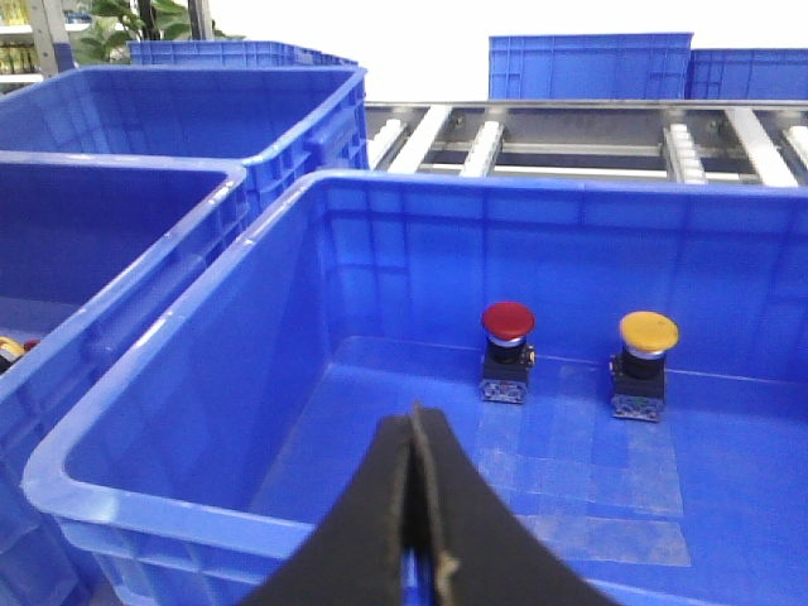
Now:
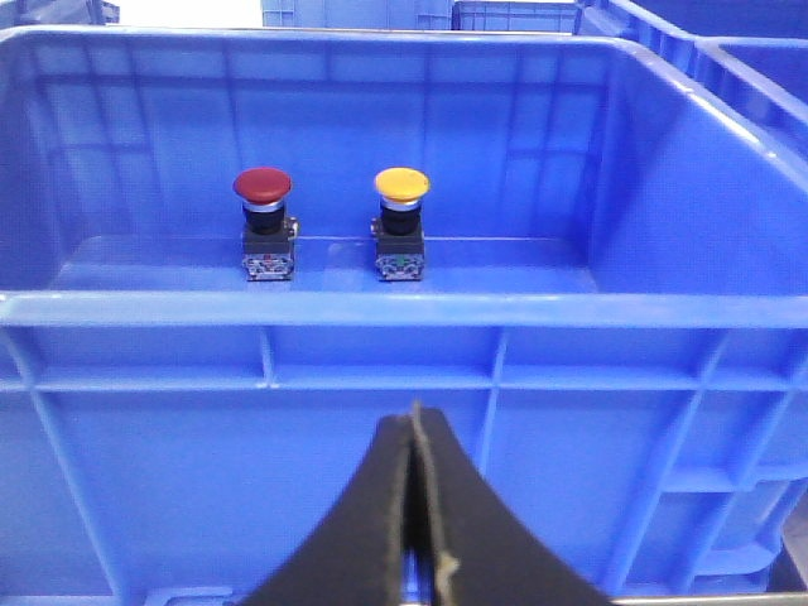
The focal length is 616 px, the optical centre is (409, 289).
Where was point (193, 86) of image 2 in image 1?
[452, 224]
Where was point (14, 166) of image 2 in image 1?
[304, 291]
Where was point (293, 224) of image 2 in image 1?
[530, 353]
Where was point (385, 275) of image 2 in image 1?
[620, 413]
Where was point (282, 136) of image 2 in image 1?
[527, 269]
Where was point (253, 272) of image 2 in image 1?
[488, 393]
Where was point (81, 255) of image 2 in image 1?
[342, 355]
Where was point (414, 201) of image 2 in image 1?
[660, 351]
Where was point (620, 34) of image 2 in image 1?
out of view
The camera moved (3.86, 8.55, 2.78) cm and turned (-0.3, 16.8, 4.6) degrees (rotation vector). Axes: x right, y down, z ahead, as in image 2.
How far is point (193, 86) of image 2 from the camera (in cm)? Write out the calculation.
Same point in image 1: (452, 224)
Lens distortion: small
Without the rotation = (452, 224) rotated by (0.3, -16.8, -4.6) degrees = (263, 223)
Parallax in y = 223 − 86 = 137 px
Pixels from centre = 223 − 289 = -66 px
Depth = (focal length × move down − pixels from centre × move ahead) ÷ parallax = (616 × 8.55 − (-66) × 2.78) ÷ 137 = (5266.8 − (-183.48)) ÷ 137 = 5450.28 ÷ 137 = 39.8 cm
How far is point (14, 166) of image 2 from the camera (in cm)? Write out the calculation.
Same point in image 1: (304, 291)
Lens distortion: small
Without the rotation = (304, 291) rotated by (0.3, -16.8, -4.6) degrees = (103, 305)
Parallax in y = 305 − 166 = 139 px
Pixels from centre = 305 − 289 = 16 px
Depth = (focal length × move down − pixels from centre × move ahead) ÷ parallax = (616 × 8.55 − 16 × 2.78) ÷ 139 = (5266.8 − 44.48) ÷ 139 = 5222.32 ÷ 139 = 37.6 cm
